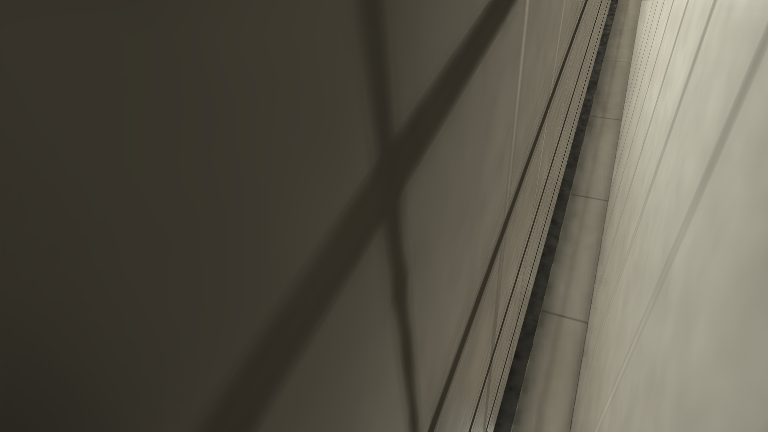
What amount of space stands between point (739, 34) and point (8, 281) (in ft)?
1.898

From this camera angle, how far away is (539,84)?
634 mm

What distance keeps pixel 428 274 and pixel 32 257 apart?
250 mm

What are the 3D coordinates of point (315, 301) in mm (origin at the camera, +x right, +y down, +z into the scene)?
(-24, 29, 173)

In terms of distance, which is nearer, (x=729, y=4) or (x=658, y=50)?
(x=729, y=4)

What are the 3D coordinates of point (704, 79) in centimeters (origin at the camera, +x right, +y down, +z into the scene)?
(37.3, -15.9, 58.6)

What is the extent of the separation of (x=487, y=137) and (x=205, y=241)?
312 mm

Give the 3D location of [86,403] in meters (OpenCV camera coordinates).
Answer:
(-0.055, 0.035, 0.093)

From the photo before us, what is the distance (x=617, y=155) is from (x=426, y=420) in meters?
1.900

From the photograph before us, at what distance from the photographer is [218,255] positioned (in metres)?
0.120

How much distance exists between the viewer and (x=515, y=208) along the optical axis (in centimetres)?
67.7

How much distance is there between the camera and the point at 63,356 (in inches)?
3.42

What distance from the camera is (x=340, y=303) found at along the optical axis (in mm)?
194

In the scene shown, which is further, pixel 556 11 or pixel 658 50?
pixel 658 50

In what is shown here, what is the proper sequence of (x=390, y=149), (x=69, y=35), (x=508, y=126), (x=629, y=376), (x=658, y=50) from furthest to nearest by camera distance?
(x=658, y=50), (x=629, y=376), (x=508, y=126), (x=390, y=149), (x=69, y=35)

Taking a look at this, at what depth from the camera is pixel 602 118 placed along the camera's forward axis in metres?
2.356

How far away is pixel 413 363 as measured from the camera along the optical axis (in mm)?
325

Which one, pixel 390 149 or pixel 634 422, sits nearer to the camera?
pixel 390 149

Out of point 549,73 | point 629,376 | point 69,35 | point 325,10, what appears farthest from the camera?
point 549,73

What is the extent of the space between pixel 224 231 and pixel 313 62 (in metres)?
0.054

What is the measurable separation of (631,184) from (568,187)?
2.405 ft

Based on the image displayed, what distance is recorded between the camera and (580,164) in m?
2.119

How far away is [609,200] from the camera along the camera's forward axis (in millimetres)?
1880
